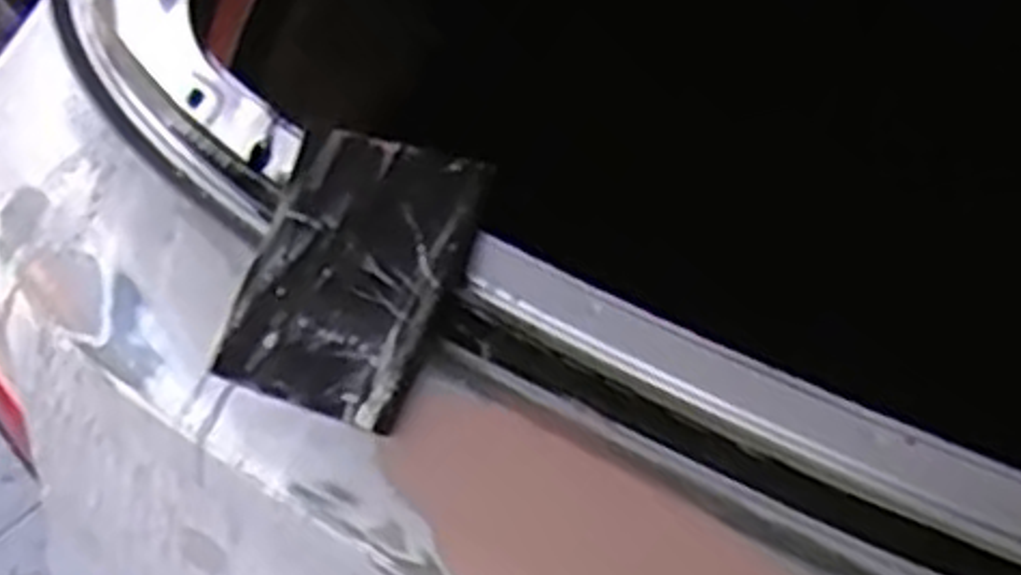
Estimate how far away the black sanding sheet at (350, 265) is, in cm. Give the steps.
Edges: (414, 146), (305, 410)
Physical span ≈ 14.2 cm
Span in pixels = √((414 − 305)² + (410 − 146)²) = 286 px
Focal length ≈ 1220 px
Depth = focal length × physical span / span in pixels = 1220 × 14.2 / 286 = 60.6 cm
